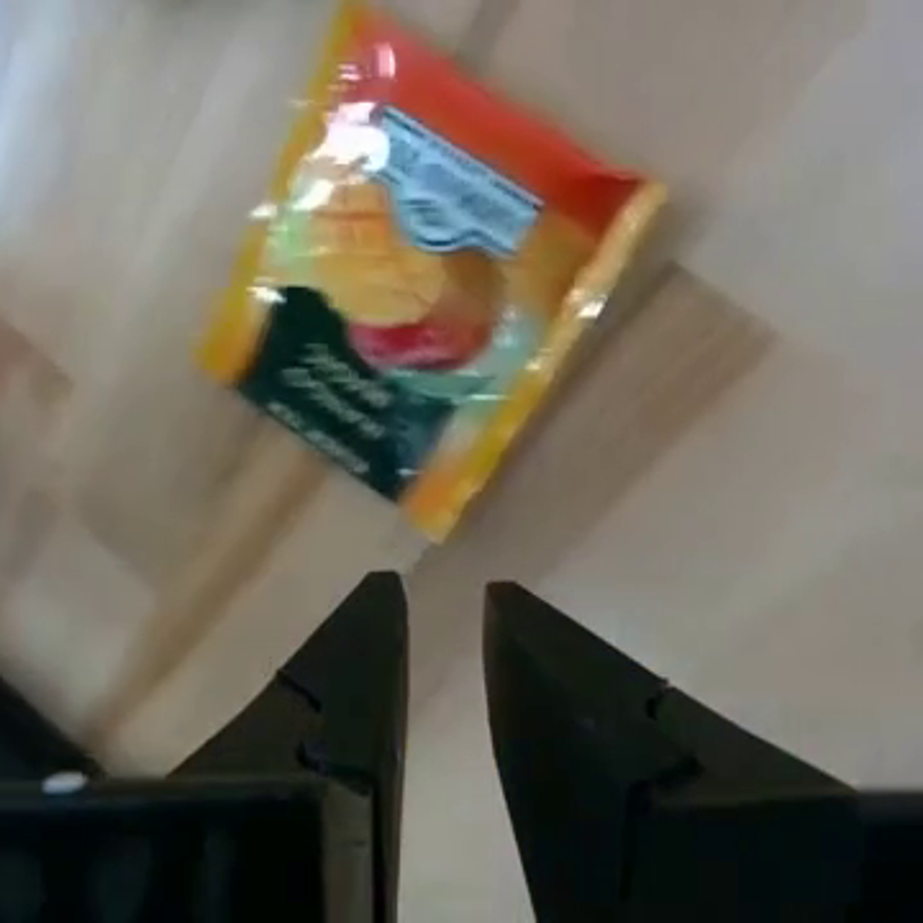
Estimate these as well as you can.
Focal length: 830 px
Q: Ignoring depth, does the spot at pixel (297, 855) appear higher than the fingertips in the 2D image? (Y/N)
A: N.
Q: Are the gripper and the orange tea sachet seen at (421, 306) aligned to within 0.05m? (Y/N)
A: Y
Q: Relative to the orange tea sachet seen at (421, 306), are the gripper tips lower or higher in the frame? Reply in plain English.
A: The gripper tips are lower in the frame.
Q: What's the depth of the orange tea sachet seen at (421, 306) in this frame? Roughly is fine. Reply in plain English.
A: From the lens, the orange tea sachet seen at (421, 306) is about 0.18m away.
